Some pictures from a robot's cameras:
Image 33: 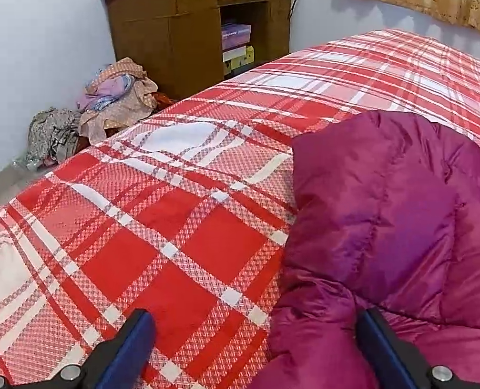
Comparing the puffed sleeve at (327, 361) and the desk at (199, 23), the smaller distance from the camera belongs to the puffed sleeve.
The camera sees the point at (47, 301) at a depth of 4.3 inches.
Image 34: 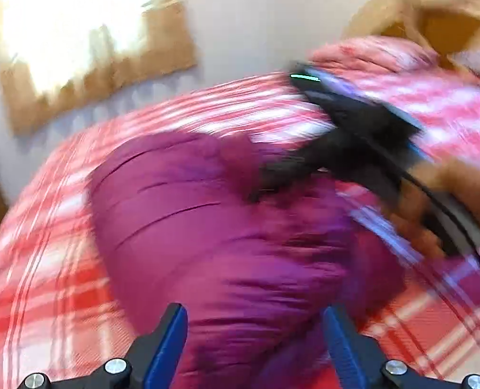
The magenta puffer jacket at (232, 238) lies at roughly 6.6 inches from the camera.
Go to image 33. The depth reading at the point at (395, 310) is 3.8 inches.
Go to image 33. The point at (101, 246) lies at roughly 5.3 inches from the camera.
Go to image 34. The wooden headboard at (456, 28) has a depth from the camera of 37.7 inches.
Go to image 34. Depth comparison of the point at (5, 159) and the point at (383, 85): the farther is the point at (5, 159).
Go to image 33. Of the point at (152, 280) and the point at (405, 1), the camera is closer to the point at (152, 280).
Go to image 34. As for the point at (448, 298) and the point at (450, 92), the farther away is the point at (450, 92).
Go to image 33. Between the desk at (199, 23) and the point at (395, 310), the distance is 56.6 inches.
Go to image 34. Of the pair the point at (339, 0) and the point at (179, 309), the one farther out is the point at (339, 0).
